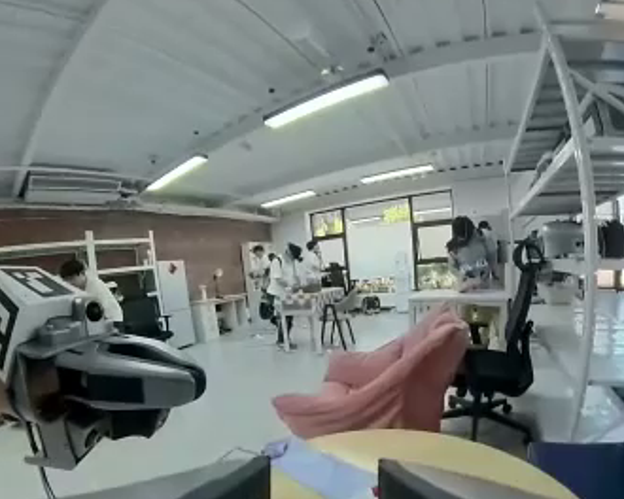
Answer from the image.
The spot at (173, 242) sits deeper in the scene than the spot at (428, 131), by 1.25 metres.
The spot at (244, 195) sits deeper in the scene than the spot at (112, 297), by 2.87 metres.
The spot at (415, 240) sits deeper in the scene than the spot at (517, 127), by 1.32 metres.
The spot at (207, 133) has a depth from the camera of 3.47 metres.
Straight-line distance, the spot at (428, 131) to the spot at (112, 297): 4.49 metres.
Measured in 3D, the distance from the spot at (173, 242) to the spot at (517, 127) is 5.90 metres.
distance from the spot at (244, 195) to the spot at (415, 240) is roughly 3.24 metres
